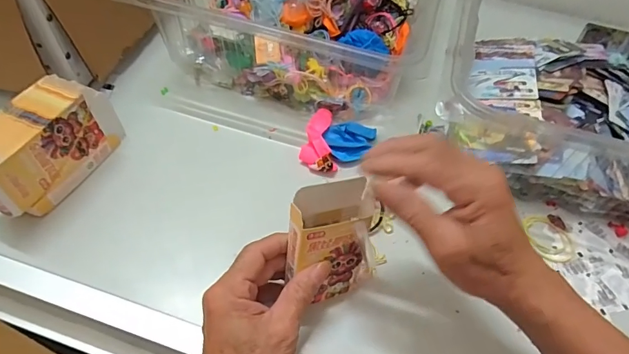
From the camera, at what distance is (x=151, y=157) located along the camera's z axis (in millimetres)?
501

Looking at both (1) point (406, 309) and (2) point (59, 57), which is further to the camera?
(2) point (59, 57)

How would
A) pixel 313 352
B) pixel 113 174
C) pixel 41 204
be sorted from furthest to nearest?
pixel 113 174, pixel 41 204, pixel 313 352

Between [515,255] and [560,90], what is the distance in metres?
0.34

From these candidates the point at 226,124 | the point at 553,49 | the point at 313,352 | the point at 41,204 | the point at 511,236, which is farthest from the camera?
the point at 553,49

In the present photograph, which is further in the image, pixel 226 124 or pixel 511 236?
pixel 226 124

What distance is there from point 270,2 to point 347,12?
100 millimetres

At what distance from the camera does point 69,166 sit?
435 mm

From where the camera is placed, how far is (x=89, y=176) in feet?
1.54

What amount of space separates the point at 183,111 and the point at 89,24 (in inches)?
5.62

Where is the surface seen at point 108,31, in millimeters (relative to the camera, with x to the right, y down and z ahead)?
(-258, -183, 535)

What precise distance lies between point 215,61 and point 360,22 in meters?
0.20

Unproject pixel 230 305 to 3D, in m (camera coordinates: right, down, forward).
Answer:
(-0.060, 0.093, 0.302)

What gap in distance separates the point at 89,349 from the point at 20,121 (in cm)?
22.4

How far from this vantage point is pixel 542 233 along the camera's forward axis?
1.483ft

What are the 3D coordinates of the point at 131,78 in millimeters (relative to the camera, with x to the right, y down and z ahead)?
(-242, -130, 564)

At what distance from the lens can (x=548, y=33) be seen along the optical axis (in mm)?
810

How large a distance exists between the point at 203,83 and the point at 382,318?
38.3cm

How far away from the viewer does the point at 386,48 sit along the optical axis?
0.53 meters

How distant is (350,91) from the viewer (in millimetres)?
529

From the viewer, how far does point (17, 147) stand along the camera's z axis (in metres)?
0.38

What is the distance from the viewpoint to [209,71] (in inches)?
22.38

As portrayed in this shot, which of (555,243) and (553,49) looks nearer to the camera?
(555,243)
